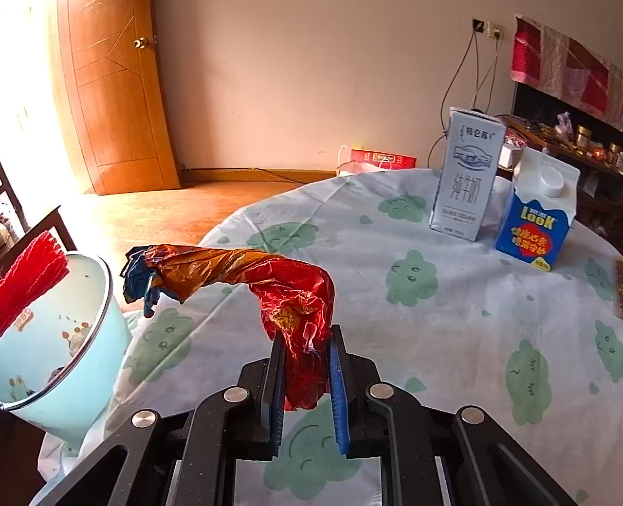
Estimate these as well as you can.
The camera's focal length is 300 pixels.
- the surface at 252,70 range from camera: 137.7 cm.
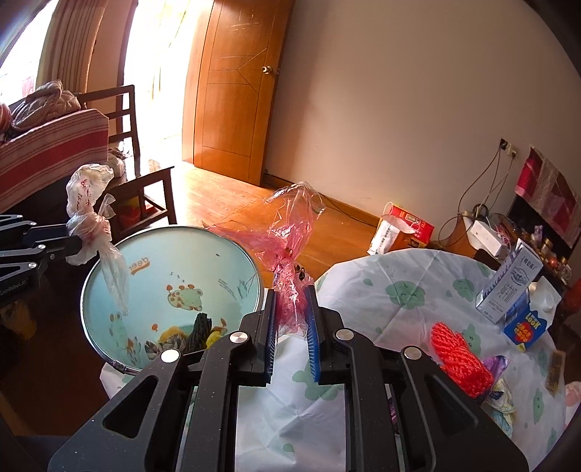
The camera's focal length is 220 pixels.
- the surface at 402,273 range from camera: 28.2 cm.
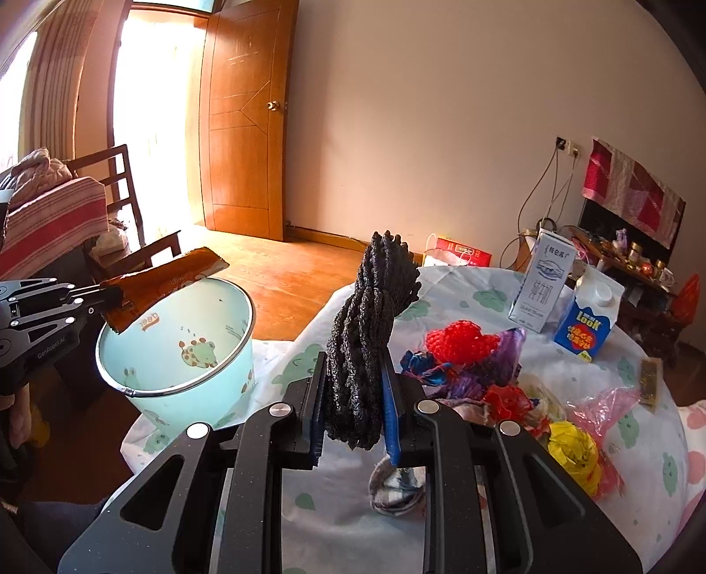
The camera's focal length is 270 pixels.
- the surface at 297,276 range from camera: 156.3 cm.
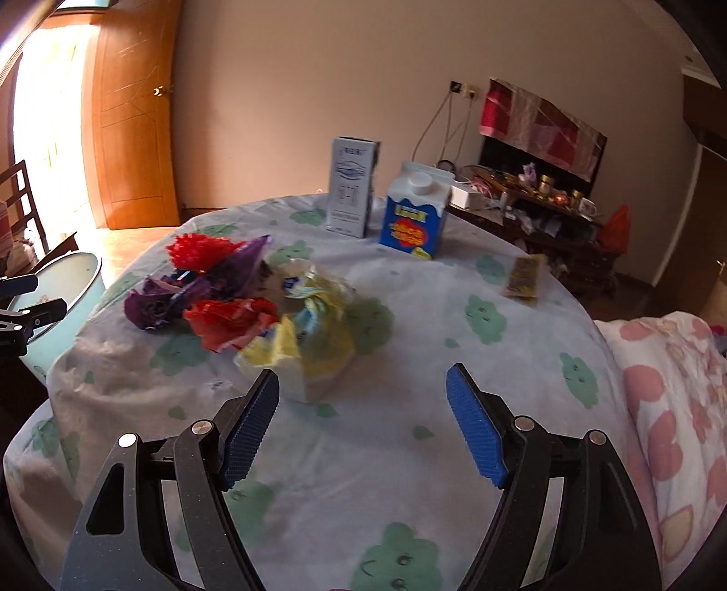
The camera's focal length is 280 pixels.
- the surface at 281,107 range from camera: 131.4 cm.
